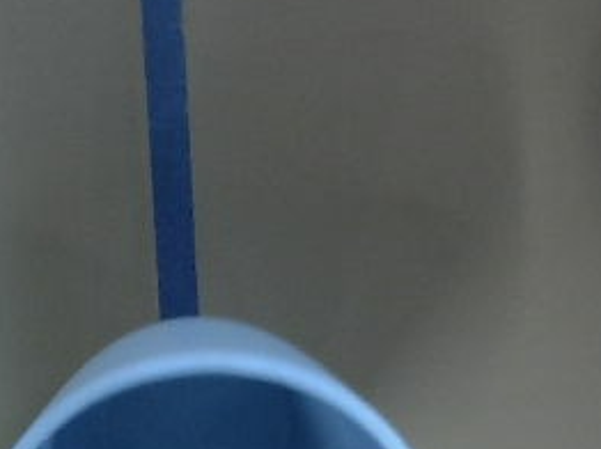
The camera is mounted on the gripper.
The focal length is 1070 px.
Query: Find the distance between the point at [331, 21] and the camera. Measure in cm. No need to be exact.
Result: Roughly 27cm
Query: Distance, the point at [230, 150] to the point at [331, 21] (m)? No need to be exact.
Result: Roughly 0.04m
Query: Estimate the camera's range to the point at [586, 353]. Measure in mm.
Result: Roughly 290mm
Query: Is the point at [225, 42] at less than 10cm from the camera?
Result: No
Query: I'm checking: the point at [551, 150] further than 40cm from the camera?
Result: No
